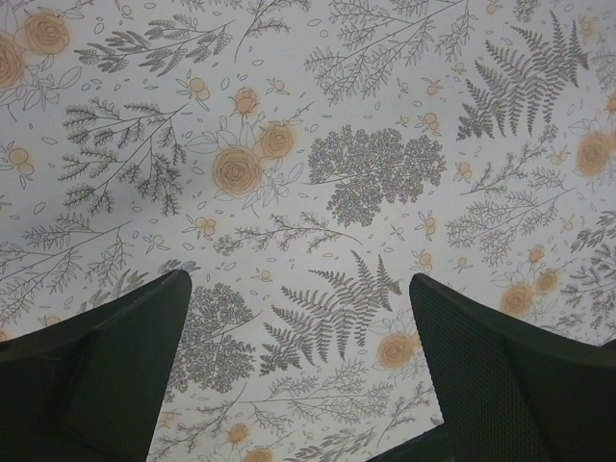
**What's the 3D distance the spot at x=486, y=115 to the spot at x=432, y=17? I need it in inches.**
4.0

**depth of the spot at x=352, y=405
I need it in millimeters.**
385

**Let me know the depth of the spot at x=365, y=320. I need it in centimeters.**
36.7

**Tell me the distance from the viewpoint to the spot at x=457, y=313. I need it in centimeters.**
10.4

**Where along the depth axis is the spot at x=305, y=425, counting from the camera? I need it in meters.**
0.377

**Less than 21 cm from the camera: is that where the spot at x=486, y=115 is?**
no

